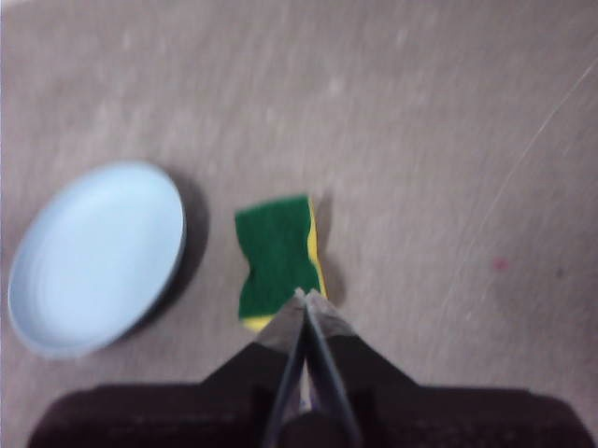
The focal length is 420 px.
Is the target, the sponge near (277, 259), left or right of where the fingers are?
left
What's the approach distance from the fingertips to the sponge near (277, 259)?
7.0 in
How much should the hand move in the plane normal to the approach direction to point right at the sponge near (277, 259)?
0.9 in to the left, then 2.8 in down
